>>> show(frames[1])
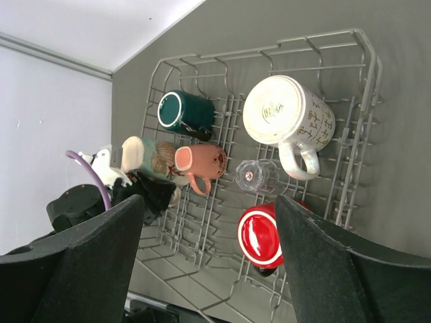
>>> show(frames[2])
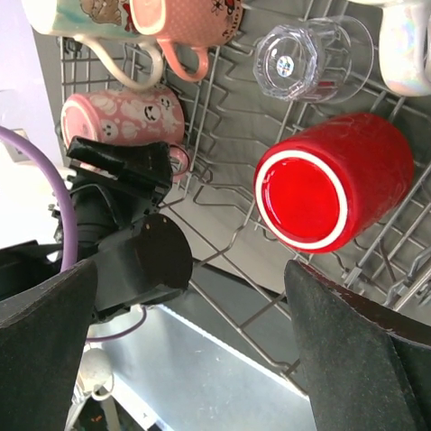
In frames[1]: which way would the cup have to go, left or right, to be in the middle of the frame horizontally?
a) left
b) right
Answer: a)
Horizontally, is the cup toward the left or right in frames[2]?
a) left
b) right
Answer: b)
